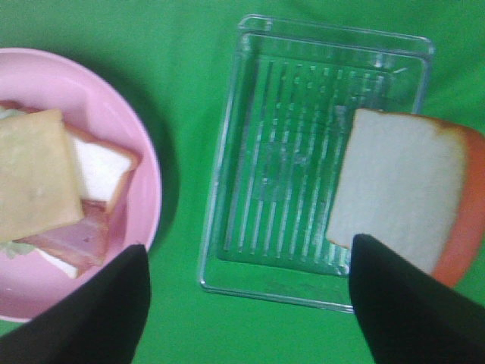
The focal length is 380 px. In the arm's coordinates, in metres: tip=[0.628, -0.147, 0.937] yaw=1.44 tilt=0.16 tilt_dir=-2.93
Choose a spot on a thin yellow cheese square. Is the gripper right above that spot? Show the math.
Thin yellow cheese square: at (39, 195)
Spot straight below the gripper: (250, 155)
Error right in the picture ≈ -0.162 m
Error up in the picture ≈ -0.029 m
Picture right, in the arm's axes = (cos(yaw), sin(yaw)) = (cos(1.44), sin(1.44)) = (0.130, 0.991)
Picture up, in the arm's axes = (-sin(yaw), cos(yaw)) = (-0.991, 0.130)
Move = error right * picture right + error up * picture up = -0.162 * (0.130, 0.991) + (-0.029) * (-0.991, 0.130) = (0.008, -0.164) m
New position = tip + move = (0.628, -0.147) + (0.008, -0.164) = (0.636, -0.311) m
Distance to move = sqrt(0.008^2 + (-0.164)^2) = 0.164 m
Lined up (within 0.02 m)? 0.164 >= 0.02, so no
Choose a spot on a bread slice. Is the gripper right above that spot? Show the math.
Bread slice: at (410, 181)
Spot straight below the gripper: (250, 155)
Error right in the picture ≈ 0.090 m
Error up in the picture ≈ 0.005 m (measured in the arm's xy plane; from this camera angle, the point appears below the landing spot)
Picture right, in the arm's axes = (cos(yaw), sin(yaw)) = (cos(1.44), sin(1.44)) = (0.130, 0.991)
Picture up, in the arm's axes = (-sin(yaw), cos(yaw)) = (-0.991, 0.130)
Move = error right * picture right + error up * picture up = 0.090 * (0.130, 0.991) + 0.005 * (-0.991, 0.130) = (0.007, 0.090) m
New position = tip + move = (0.628, -0.147) + (0.007, 0.090) = (0.635, -0.057) m
Distance to move = sqrt(0.007^2 + 0.090^2) = 0.090 m
Lined up (within 0.02 m)? 0.090 >= 0.02, so no
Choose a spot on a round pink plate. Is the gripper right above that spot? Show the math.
Round pink plate: at (38, 79)
Spot straight below the gripper: (250, 155)
Error right in the picture ≈ -0.169 m
Error up in the picture ≈ 0.058 m
Picture right, in the arm's axes = (cos(yaw), sin(yaw)) = (cos(1.44), sin(1.44)) = (0.130, 0.991)
Picture up, in the arm's axes = (-sin(yaw), cos(yaw)) = (-0.991, 0.130)
Move = error right * picture right + error up * picture up = -0.169 * (0.130, 0.991) + 0.058 * (-0.991, 0.130) = (-0.079, -0.160) m
New position = tip + move = (0.628, -0.147) + (-0.079, -0.160) = (0.549, -0.307) m
Distance to move = sqrt((-0.079)^2 + (-0.160)^2) = 0.178 m
Lined up (within 0.02 m)? 0.178 >= 0.02, so no
